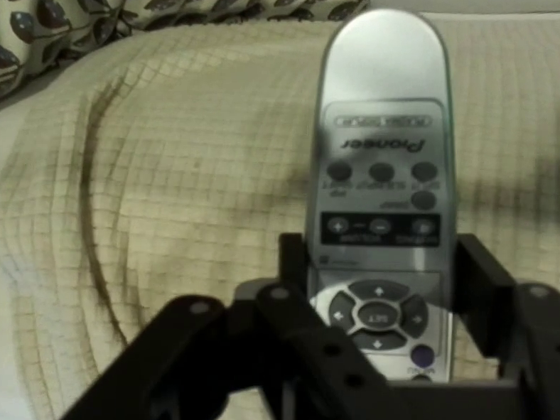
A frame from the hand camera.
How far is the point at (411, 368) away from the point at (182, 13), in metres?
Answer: Just about 0.243 m.
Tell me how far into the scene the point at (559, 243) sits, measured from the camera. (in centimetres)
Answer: It's about 17.9 cm away.
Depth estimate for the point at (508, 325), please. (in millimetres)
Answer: Roughly 125 mm from the viewpoint.
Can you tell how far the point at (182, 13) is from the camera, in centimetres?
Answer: Somewhere near 30.9 cm.
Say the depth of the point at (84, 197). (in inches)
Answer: It's roughly 8.3 in from the lens.
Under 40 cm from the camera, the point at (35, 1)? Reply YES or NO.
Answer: YES
